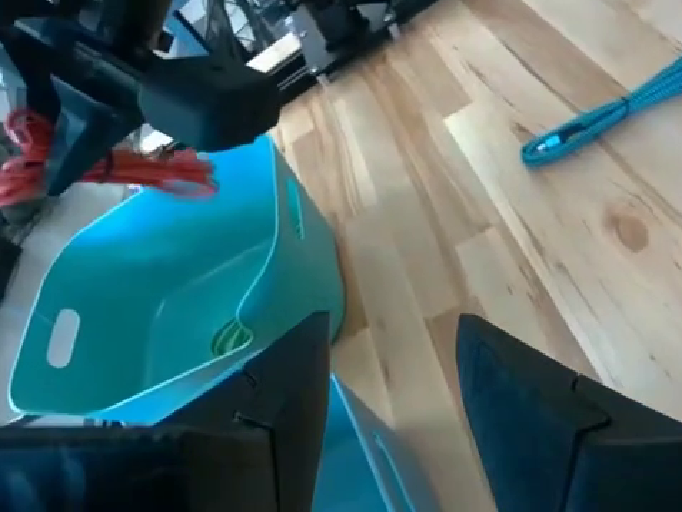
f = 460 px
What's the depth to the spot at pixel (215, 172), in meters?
0.422 meters.
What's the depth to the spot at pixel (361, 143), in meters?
0.504 meters.
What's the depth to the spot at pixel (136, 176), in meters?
0.289 meters.
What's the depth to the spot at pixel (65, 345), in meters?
0.437 meters.
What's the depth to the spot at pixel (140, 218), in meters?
0.456 meters.
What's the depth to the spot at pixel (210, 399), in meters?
0.066 meters.
